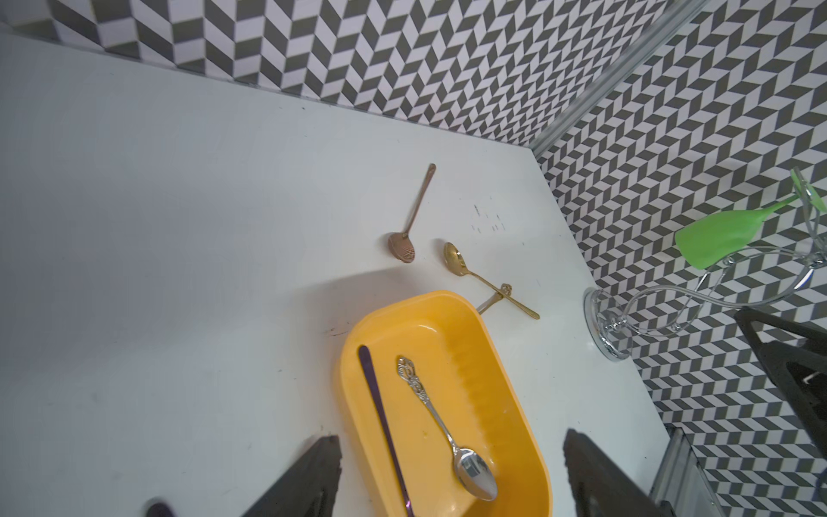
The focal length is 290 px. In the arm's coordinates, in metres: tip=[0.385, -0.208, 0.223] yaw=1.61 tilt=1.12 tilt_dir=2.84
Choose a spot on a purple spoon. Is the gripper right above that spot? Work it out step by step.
Purple spoon: at (366, 359)
Going straight down, the gripper lands at: (297, 455)
Gap right in the picture ≈ 0.048 m
Gap up in the picture ≈ 0.081 m
Picture right, in the arm's axes = (cos(yaw), sin(yaw)) = (cos(1.61), sin(1.61)) = (-0.039, 0.999)
Picture up, in the arm's axes = (-sin(yaw), cos(yaw)) = (-0.999, -0.039)
Move = gap right * picture right + gap up * picture up = 0.048 * (-0.039, 0.999) + 0.081 * (-0.999, -0.039) = (-0.083, 0.045) m
New position = tip + move = (0.385, -0.208) + (-0.083, 0.045) = (0.302, -0.163) m
Distance to move = sqrt((-0.083)^2 + 0.045^2) = 0.094 m
Lined up (within 0.02 m)? 0.094 >= 0.02, so no
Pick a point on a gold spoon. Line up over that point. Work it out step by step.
Gold spoon: at (455, 263)
Going straight down, the gripper lands at: (297, 455)
Gap right in the picture ≈ 0.164 m
Gap up in the picture ≈ 0.235 m
Picture right, in the arm's axes = (cos(yaw), sin(yaw)) = (cos(1.61), sin(1.61)) = (-0.039, 0.999)
Picture up, in the arm's axes = (-sin(yaw), cos(yaw)) = (-0.999, -0.039)
Move = gap right * picture right + gap up * picture up = 0.164 * (-0.039, 0.999) + 0.235 * (-0.999, -0.039) = (-0.241, 0.155) m
New position = tip + move = (0.385, -0.208) + (-0.241, 0.155) = (0.144, -0.053) m
Distance to move = sqrt((-0.241)^2 + 0.155^2) = 0.287 m
Lined up already (within 0.02 m)? 0.287 >= 0.02, so no
